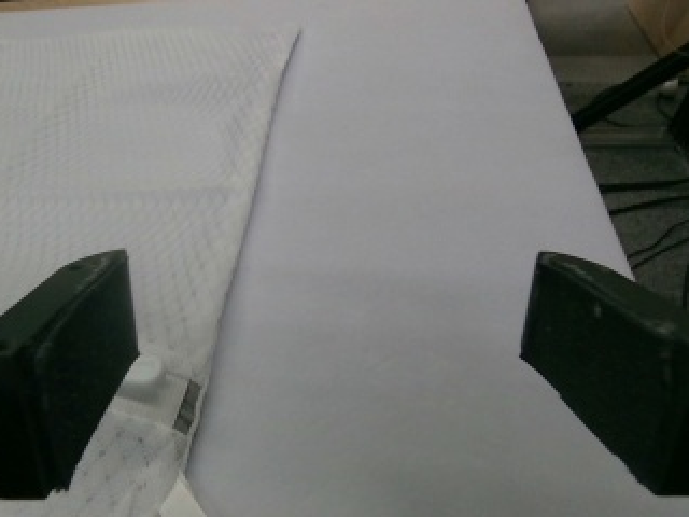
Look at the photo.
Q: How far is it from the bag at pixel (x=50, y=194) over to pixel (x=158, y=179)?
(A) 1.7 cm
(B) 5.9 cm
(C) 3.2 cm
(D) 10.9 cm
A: B
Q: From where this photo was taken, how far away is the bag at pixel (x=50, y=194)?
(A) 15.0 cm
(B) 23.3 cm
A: B
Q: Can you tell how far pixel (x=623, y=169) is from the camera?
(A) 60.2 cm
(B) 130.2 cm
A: B
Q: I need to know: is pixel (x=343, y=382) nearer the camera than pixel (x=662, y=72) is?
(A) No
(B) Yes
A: B
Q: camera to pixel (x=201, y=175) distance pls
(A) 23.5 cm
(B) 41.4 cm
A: A
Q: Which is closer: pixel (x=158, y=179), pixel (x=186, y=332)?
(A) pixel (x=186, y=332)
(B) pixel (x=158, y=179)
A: A
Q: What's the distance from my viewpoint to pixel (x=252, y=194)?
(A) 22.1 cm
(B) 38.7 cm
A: A
